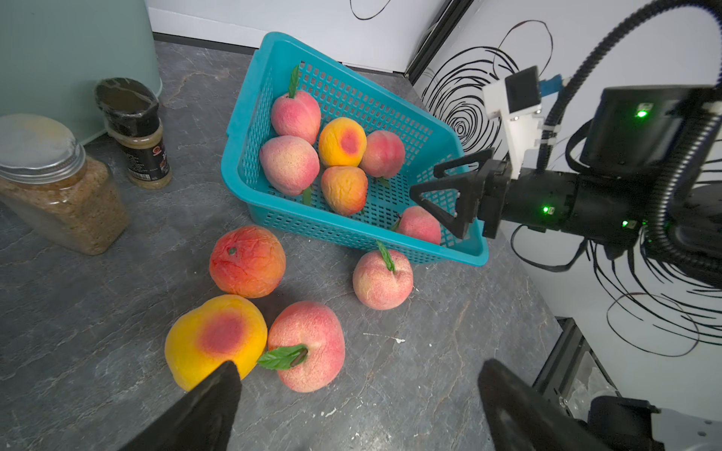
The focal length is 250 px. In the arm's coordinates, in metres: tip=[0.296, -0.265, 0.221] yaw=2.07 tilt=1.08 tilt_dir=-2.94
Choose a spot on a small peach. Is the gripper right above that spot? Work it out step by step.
Small peach: at (344, 182)
Spot straight below the gripper: (258, 383)
Gap right in the image ≈ 0.060 m
Gap up in the image ≈ 0.220 m
Image right, in the arm's axes = (cos(yaw), sin(yaw)) = (cos(2.07), sin(2.07)) = (-0.479, 0.878)
Image up, in the arm's axes = (-sin(yaw), cos(yaw)) = (-0.878, -0.479)
Move = gap right × image right + gap up × image up = 0.060 × (-0.479, 0.878) + 0.220 × (-0.878, -0.479) = (-0.222, -0.053) m
New position = tip + move = (0.296, -0.265) + (-0.222, -0.053) = (0.074, -0.318) m
Distance to move = √((-0.222)² + (-0.053)²) = 0.228 m
Lined up (within 0.02 m)? 0.228 ≥ 0.02, so no
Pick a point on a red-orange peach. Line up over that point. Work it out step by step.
Red-orange peach: at (307, 324)
Spot straight below the gripper: (258, 383)
Gap right in the image ≈ 0.025 m
Gap up in the image ≈ 0.043 m
Image right, in the arm's axes = (cos(yaw), sin(yaw)) = (cos(2.07), sin(2.07)) = (-0.479, 0.878)
Image up, in the arm's axes = (-sin(yaw), cos(yaw)) = (-0.878, -0.479)
Move = gap right × image right + gap up × image up = 0.025 × (-0.479, 0.878) + 0.043 × (-0.878, -0.479) = (-0.050, 0.001) m
New position = tip + move = (0.296, -0.265) + (-0.050, 0.001) = (0.246, -0.264) m
Distance to move = √((-0.050)² + 0.001²) = 0.050 m
Lined up before moving (within 0.02 m)? 0.050 ≥ 0.02, so no
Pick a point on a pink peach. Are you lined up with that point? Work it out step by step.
Pink peach: at (289, 157)
Spot straight below the gripper: (258, 383)
Gap right in the image ≈ -0.018 m, ignoring height (the point only appears right of the landing spot because of the viewpoint)
Gap up in the image ≈ 0.220 m
Image right, in the arm's axes = (cos(yaw), sin(yaw)) = (cos(2.07), sin(2.07)) = (-0.479, 0.878)
Image up, in the arm's axes = (-sin(yaw), cos(yaw)) = (-0.878, -0.479)
Move = gap right × image right + gap up × image up = -0.018 × (-0.479, 0.878) + 0.220 × (-0.878, -0.479) = (-0.185, -0.121) m
New position = tip + move = (0.296, -0.265) + (-0.185, -0.121) = (0.111, -0.386) m
Distance to move = √((-0.185)² + (-0.121)²) = 0.221 m
Lined up (within 0.02 m)? 0.221 ≥ 0.02, so no
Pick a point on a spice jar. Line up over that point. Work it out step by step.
Spice jar: at (126, 100)
Spot straight below the gripper: (258, 383)
Gap right in the image ≈ -0.157 m
Gap up in the image ≈ 0.185 m
Image right, in the arm's axes = (cos(yaw), sin(yaw)) = (cos(2.07), sin(2.07)) = (-0.479, 0.878)
Image up, in the arm's axes = (-sin(yaw), cos(yaw)) = (-0.878, -0.479)
Move = gap right × image right + gap up × image up = -0.157 × (-0.479, 0.878) + 0.185 × (-0.878, -0.479) = (-0.087, -0.226) m
New position = tip + move = (0.296, -0.265) + (-0.087, -0.226) = (0.209, -0.491) m
Distance to move = √((-0.087)² + (-0.226)²) = 0.242 m
Lined up before moving (within 0.02 m)? 0.242 ≥ 0.02, so no
